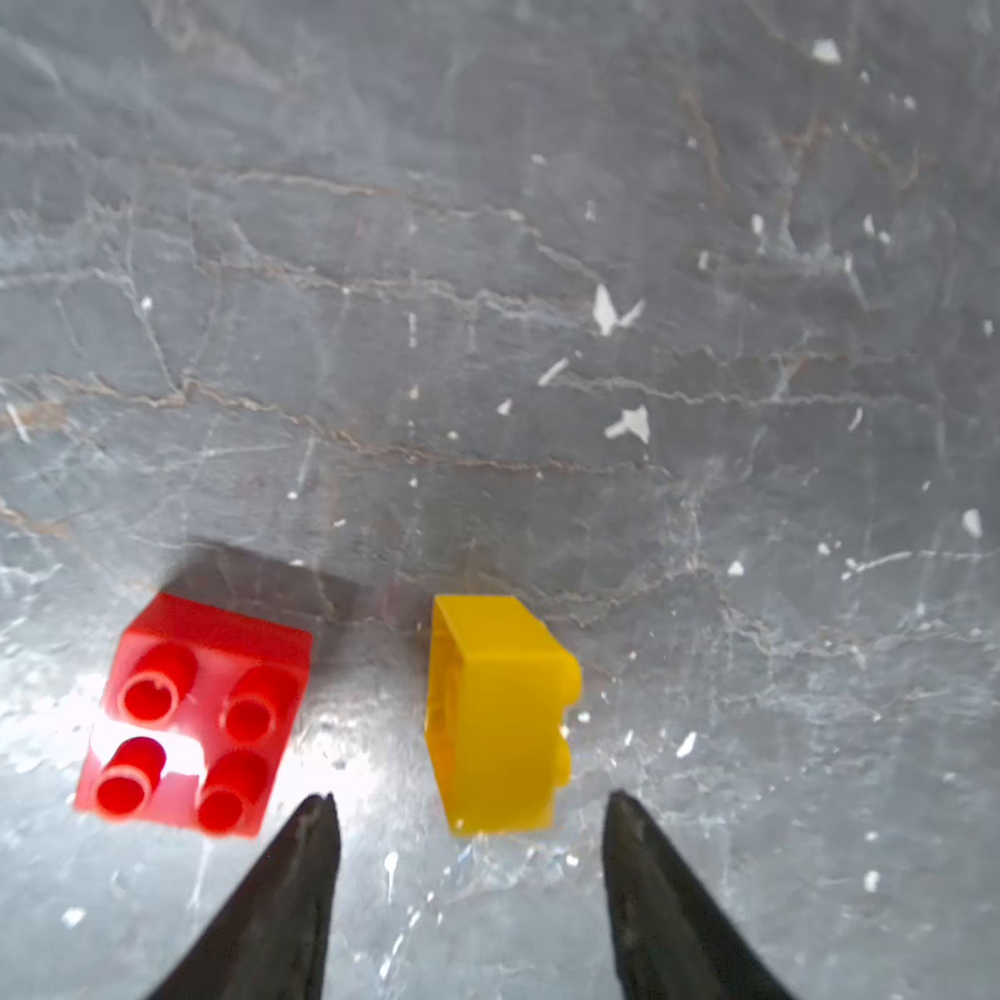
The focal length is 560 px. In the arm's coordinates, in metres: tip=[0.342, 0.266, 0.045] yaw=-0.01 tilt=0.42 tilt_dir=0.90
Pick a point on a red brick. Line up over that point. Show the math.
Red brick: at (197, 713)
Going straight down, the gripper lands at: (480, 818)
Gap right in the picture: about -0.047 m
Gap up in the picture: about 0.017 m
Picture right, in the arm's axes = (cos(yaw), sin(yaw)) = (cos(-0.01), sin(-0.01)) = (1.000, -0.010)
Picture up, in the arm's axes = (-sin(yaw), cos(yaw)) = (0.010, 1.000)
Move = gap right * picture right + gap up * picture up = -0.047 * (1.000, -0.010) + 0.017 * (0.010, 1.000) = (-0.047, 0.017) m
Goal = tip + move = (0.342, 0.266) + (-0.047, 0.017) = (0.295, 0.283) m
Distance to move = sqrt((-0.047)^2 + 0.017^2) = 0.050 m
Lined up before the move (within 0.02 m)? 0.050 >= 0.02, so no
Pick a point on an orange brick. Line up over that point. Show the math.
Orange brick: at (500, 717)
Going straight down, the gripper lands at: (480, 818)
Gap right in the picture: about 0.003 m
Gap up in the picture: about 0.017 m
Picture right, in the arm's axes = (cos(yaw), sin(yaw)) = (cos(-0.01), sin(-0.01)) = (1.000, -0.010)
Picture up, in the arm's axes = (-sin(yaw), cos(yaw)) = (0.010, 1.000)
Move = gap right * picture right + gap up * picture up = 0.003 * (1.000, -0.010) + 0.017 * (0.010, 1.000) = (0.003, 0.017) m
Goal = tip + move = (0.342, 0.266) + (0.003, 0.017) = (0.345, 0.283) m
Distance to move = sqrt(0.003^2 + 0.017^2) = 0.017 m
Lined up before the move (within 0.02 m)? 0.017 < 0.02, so yes
